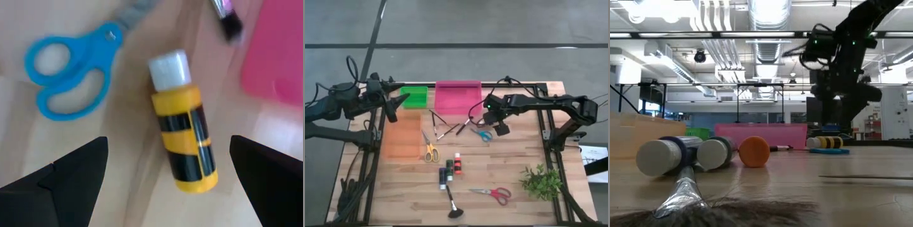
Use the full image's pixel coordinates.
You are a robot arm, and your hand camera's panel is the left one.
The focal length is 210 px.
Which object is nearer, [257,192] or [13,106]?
[257,192]

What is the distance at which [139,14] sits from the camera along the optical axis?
0.155 m

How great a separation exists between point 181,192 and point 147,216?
0.119 ft

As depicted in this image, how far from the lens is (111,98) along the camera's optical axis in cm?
16.1

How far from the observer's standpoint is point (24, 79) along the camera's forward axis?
14.5 cm

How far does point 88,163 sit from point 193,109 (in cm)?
8.4

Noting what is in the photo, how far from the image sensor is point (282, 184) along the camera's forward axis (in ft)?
0.230

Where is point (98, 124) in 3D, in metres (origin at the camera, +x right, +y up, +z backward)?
(-0.041, -0.009, -0.162)

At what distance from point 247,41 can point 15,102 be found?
7.53 inches

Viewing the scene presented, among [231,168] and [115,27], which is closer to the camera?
[115,27]

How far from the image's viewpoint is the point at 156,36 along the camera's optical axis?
0.530 feet

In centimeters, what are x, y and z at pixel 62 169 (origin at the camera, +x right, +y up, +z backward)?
(-3.0, -1.9, -7.0)

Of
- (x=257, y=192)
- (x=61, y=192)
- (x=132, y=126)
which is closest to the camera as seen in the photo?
(x=61, y=192)

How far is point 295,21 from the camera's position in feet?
0.614

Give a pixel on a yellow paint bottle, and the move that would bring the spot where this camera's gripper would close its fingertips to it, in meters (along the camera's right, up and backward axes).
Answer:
(183,142), offset (0.011, -0.002, -0.035)

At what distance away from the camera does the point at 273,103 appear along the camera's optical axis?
196 millimetres

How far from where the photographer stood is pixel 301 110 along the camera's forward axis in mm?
204

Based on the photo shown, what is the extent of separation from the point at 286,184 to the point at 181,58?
9.9 centimetres
